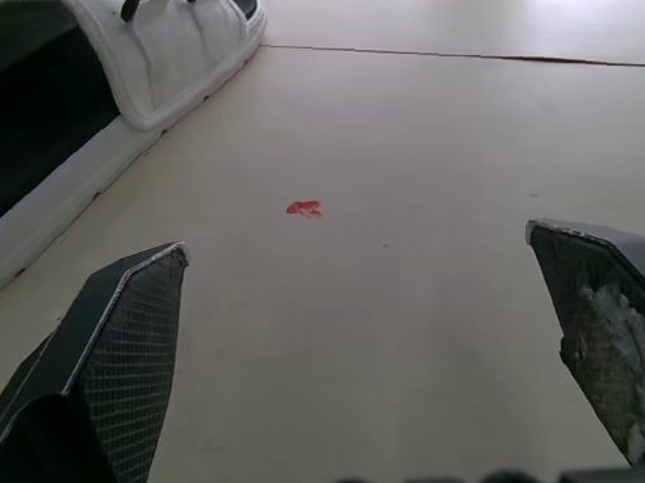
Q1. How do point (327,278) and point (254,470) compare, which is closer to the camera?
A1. point (254,470)

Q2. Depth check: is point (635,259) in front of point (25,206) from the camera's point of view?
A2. Yes

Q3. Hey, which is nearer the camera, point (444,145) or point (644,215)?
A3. Point (644,215) is closest.

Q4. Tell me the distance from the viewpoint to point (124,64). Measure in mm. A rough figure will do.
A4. Roughly 210 millimeters from the viewpoint.

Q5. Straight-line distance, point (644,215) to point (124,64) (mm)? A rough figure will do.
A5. About 208 millimeters, straight-line.

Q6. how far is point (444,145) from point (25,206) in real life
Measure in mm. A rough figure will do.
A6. 167 millimeters

